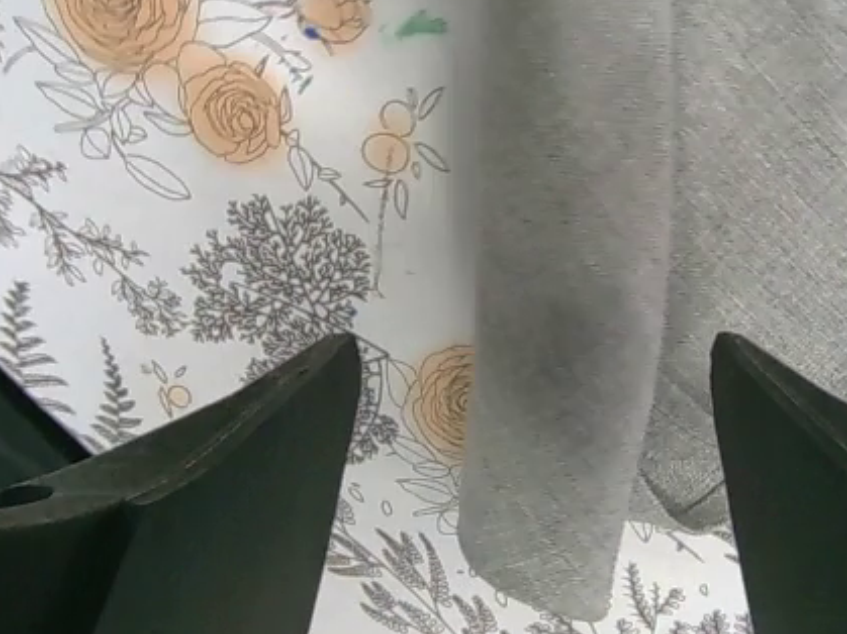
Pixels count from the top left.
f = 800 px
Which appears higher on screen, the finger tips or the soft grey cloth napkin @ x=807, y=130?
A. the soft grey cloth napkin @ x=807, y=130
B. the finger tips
A. the soft grey cloth napkin @ x=807, y=130
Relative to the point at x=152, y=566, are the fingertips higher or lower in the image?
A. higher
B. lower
A. higher
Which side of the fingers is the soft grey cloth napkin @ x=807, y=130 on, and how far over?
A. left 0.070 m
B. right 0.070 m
B. right 0.070 m
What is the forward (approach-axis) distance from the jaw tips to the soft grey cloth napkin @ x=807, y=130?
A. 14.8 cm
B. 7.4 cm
B. 7.4 cm
